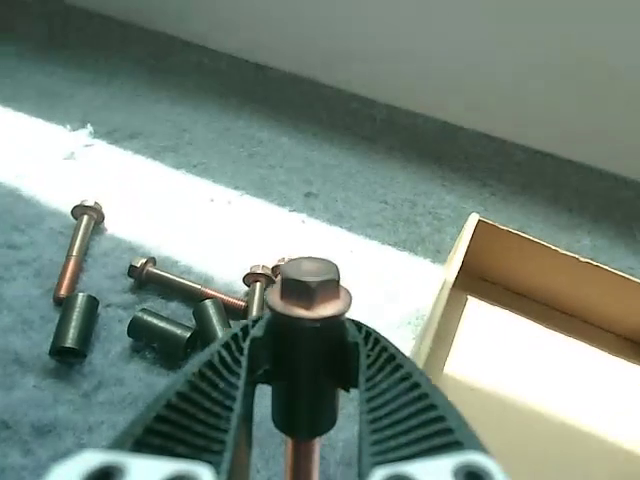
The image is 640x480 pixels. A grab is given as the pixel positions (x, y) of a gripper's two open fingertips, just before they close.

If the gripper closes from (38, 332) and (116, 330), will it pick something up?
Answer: Yes

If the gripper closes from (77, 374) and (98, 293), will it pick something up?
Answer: Yes

